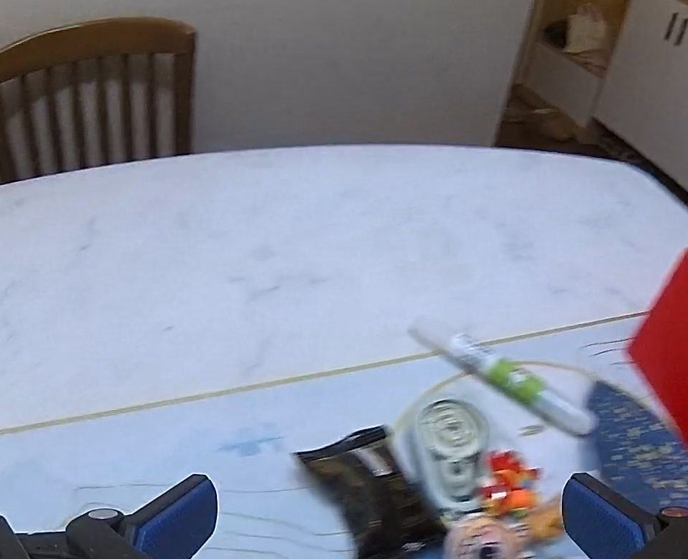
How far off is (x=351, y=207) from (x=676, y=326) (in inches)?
11.67

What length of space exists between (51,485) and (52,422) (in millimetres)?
44

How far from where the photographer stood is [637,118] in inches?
87.67

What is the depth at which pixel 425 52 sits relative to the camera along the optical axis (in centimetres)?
123.7

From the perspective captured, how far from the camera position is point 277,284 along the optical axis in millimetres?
404

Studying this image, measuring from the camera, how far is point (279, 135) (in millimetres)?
1254

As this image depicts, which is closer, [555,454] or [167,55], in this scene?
[555,454]

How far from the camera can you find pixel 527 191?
56.2cm

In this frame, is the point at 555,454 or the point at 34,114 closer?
the point at 555,454

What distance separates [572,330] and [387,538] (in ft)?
0.808

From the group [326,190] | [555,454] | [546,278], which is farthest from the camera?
[326,190]

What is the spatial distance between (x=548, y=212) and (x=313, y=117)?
835mm

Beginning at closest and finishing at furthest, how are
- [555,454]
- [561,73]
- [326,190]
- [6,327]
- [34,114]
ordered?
[555,454], [6,327], [326,190], [34,114], [561,73]

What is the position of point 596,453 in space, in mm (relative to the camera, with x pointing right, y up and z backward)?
(165, -111, -312)

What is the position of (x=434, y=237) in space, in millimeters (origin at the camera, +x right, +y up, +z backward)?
(79, 38, -473)

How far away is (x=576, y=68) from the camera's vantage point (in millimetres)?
2561

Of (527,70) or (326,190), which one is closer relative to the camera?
(326,190)

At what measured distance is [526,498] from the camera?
266mm

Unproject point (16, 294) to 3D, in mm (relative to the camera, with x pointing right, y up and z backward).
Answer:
(-258, -3, -370)

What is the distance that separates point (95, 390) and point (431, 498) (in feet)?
0.709

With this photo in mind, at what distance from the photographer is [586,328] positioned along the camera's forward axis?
0.405 meters

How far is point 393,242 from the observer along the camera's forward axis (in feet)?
1.505

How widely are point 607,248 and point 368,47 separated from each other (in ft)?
2.878
